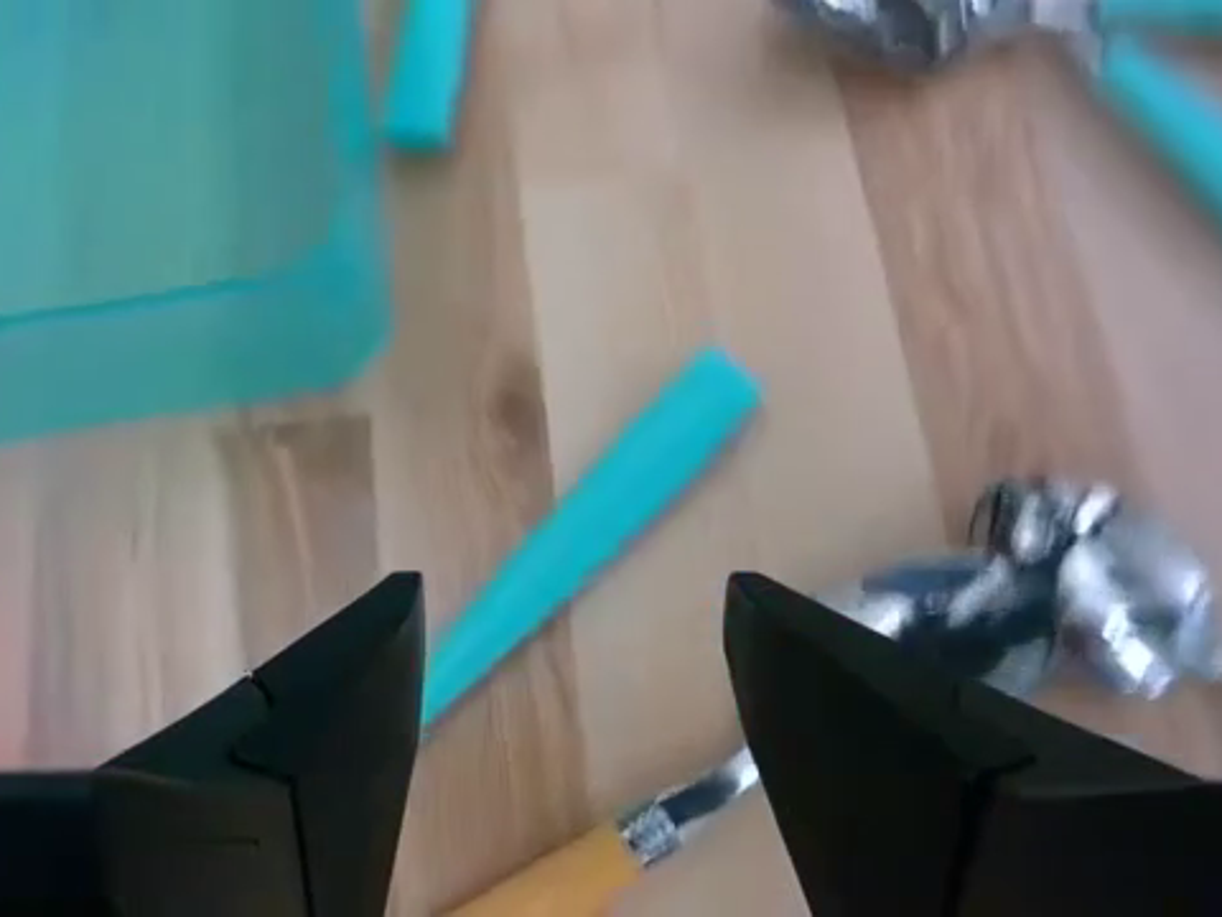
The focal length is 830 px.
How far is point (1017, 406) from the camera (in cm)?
19.1
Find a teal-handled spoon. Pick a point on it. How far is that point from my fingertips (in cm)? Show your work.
Where the fingertips would meet: pixel (576, 611), depth ≈ 11.0 cm
Teal-handled spoon: pixel (566, 551), depth ≈ 18.7 cm
Ahead = object depth - fingertip depth = 18.7 - 11.0 = 7.7 cm
Right of the fingertips ≈ 0.5 cm
Down from the fingertips ≈ 0.0 cm
Straight-line distance = √(ahead² + right² + down²) = √(7.7² + 0.5² + 0.0²) = 7.7 cm
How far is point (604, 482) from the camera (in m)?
0.19
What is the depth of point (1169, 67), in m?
0.21
